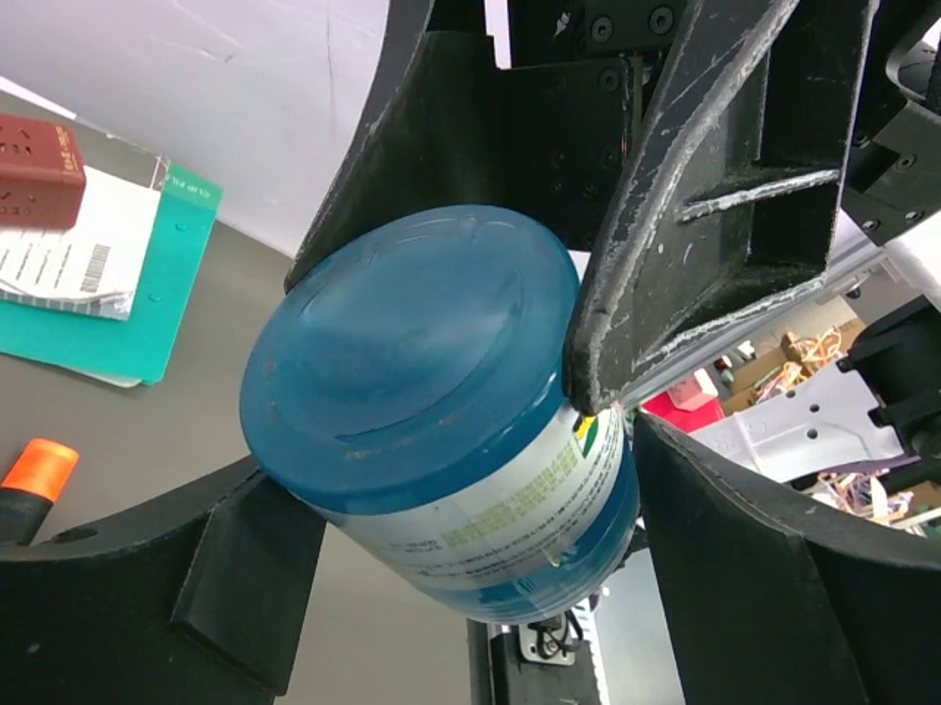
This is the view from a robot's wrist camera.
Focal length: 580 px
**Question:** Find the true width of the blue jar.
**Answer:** My estimate is 4.6 cm.

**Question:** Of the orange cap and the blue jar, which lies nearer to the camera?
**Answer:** That would be the blue jar.

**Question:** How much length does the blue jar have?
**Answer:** My estimate is 8.5 cm.

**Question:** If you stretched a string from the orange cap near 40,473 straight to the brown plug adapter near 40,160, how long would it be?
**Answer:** It's about 20.4 cm.

